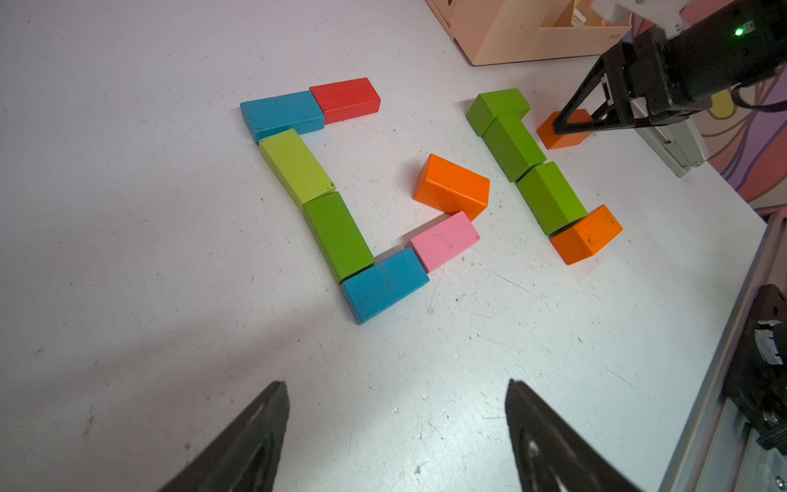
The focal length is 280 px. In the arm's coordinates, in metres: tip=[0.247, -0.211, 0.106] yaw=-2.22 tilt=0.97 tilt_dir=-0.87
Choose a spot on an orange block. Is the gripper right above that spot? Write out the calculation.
Orange block: pixel (449, 188)
Where the gripper would land: (350, 395)
Error right in the picture ≈ 0.067 m
Error up in the picture ≈ 0.142 m
Picture right, in the arm's axes = (cos(yaw), sin(yaw)) = (cos(-2.22), sin(-2.22)) = (-0.605, -0.797)
Picture up, in the arm's axes = (-sin(yaw), cos(yaw)) = (0.797, -0.605)
Move = error right × picture right + error up × picture up = 0.067 × (-0.605, -0.797) + 0.142 × (0.797, -0.605) = (0.073, -0.139) m
New position = tip + move = (0.247, -0.211) + (0.073, -0.139) = (0.320, -0.350) m
Length of the move = √(0.073² + (-0.139)²) = 0.157 m
Lined up (within 0.02 m)? 0.157 ≥ 0.02, so no
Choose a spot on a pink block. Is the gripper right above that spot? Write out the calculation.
Pink block: pixel (452, 236)
Where the gripper would land: (350, 395)
Error right in the picture ≈ 0.073 m
Error up in the picture ≈ 0.108 m
Picture right, in the arm's axes = (cos(yaw), sin(yaw)) = (cos(-2.22), sin(-2.22)) = (-0.605, -0.797)
Picture up, in the arm's axes = (-sin(yaw), cos(yaw)) = (0.797, -0.605)
Move = error right × picture right + error up × picture up = 0.073 × (-0.605, -0.797) + 0.108 × (0.797, -0.605) = (0.042, -0.124) m
New position = tip + move = (0.247, -0.211) + (0.042, -0.124) = (0.289, -0.335) m
Length of the move = √(0.042² + (-0.124)²) = 0.131 m
Lined up (within 0.02 m)? 0.131 ≥ 0.02, so no
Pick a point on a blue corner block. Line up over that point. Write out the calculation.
Blue corner block: pixel (386, 282)
Where the gripper would land: (350, 395)
Error right in the picture ≈ 0.018 m
Error up in the picture ≈ 0.067 m
Picture right, in the arm's axes = (cos(yaw), sin(yaw)) = (cos(-2.22), sin(-2.22)) = (-0.605, -0.797)
Picture up, in the arm's axes = (-sin(yaw), cos(yaw)) = (0.797, -0.605)
Move = error right × picture right + error up × picture up = 0.018 × (-0.605, -0.797) + 0.067 × (0.797, -0.605) = (0.043, -0.055) m
New position = tip + move = (0.247, -0.211) + (0.043, -0.055) = (0.290, -0.266) m
Length of the move = √(0.043² + (-0.055)²) = 0.070 m
Lined up before moving (within 0.02 m)? 0.070 ≥ 0.02, so no
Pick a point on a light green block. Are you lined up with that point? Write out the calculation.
Light green block: pixel (301, 175)
Where the gripper would land: (350, 395)
Error right in the picture ≈ -0.050 m
Error up in the picture ≈ 0.139 m
Picture right, in the arm's axes = (cos(yaw), sin(yaw)) = (cos(-2.22), sin(-2.22)) = (-0.605, -0.797)
Picture up, in the arm's axes = (-sin(yaw), cos(yaw)) = (0.797, -0.605)
Move = error right × picture right + error up × picture up = -0.050 × (-0.605, -0.797) + 0.139 × (0.797, -0.605) = (0.141, -0.044) m
New position = tip + move = (0.247, -0.211) + (0.141, -0.044) = (0.388, -0.255) m
Length of the move = √(0.141² + (-0.044)²) = 0.148 m
Lined up (within 0.02 m)? 0.148 ≥ 0.02, so no
